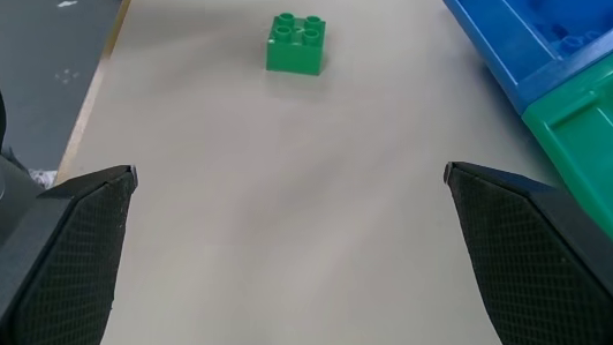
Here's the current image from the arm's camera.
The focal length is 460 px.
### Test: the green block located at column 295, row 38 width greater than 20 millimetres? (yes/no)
yes

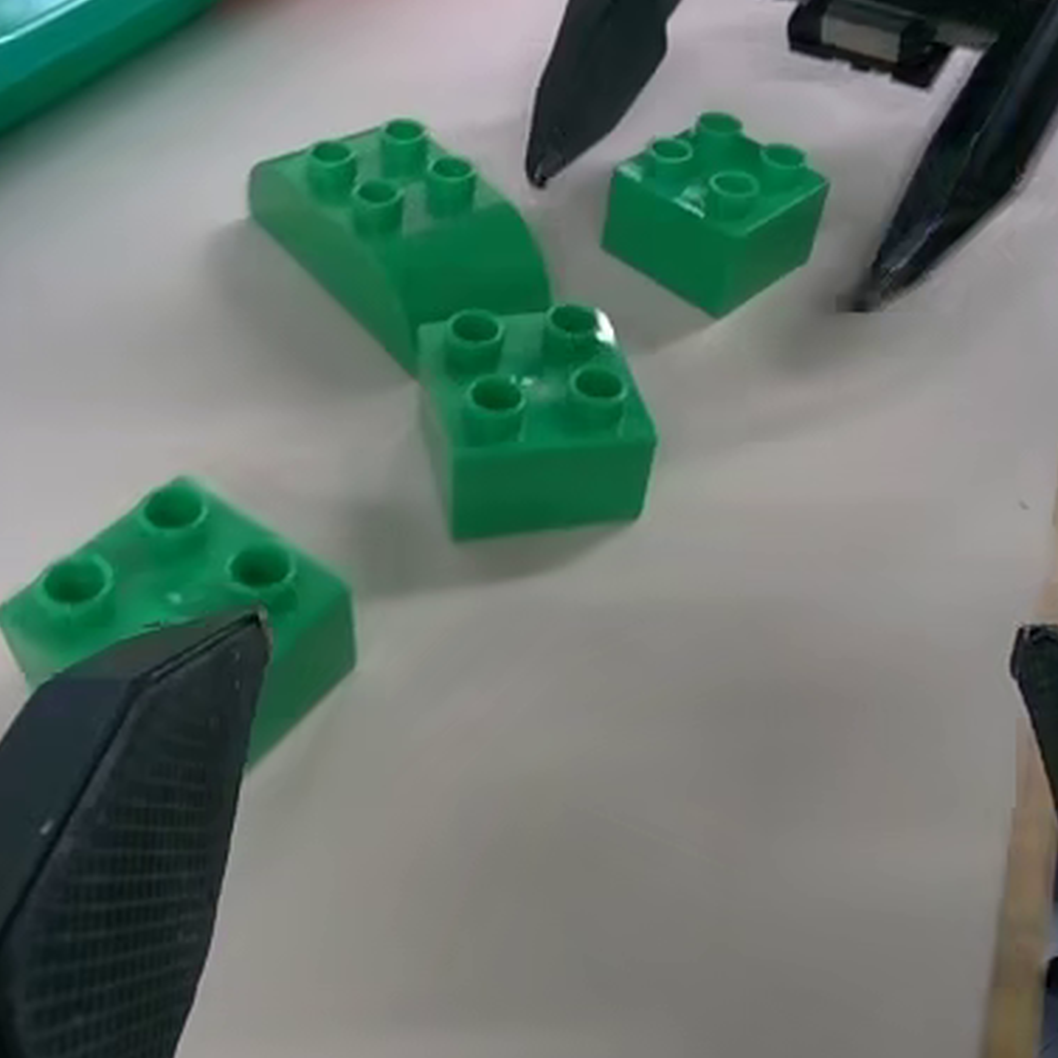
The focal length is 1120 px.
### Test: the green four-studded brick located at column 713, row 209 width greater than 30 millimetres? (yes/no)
yes

